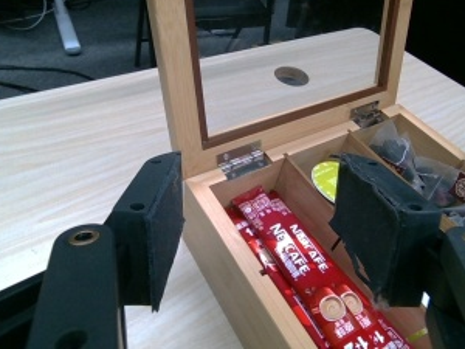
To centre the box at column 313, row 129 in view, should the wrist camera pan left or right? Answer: right
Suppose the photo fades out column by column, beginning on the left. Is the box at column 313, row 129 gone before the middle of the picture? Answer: no
